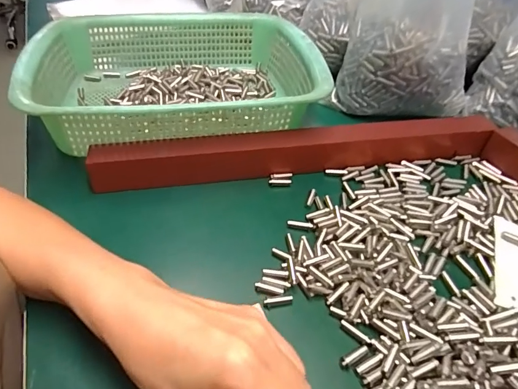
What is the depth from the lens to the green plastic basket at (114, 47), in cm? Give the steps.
Opposite edges: (7, 94), (333, 77)
Real size parallel to the image plane ≈ 36.2 cm
Size in the image = sqrt((333 - 7)^2 + (94 - 77)^2) = 326 px
Focal length ≈ 380 px
Distance from the camera = focal length * real size / size in the image = 380 * 36.2 / 326 = 42.2 cm
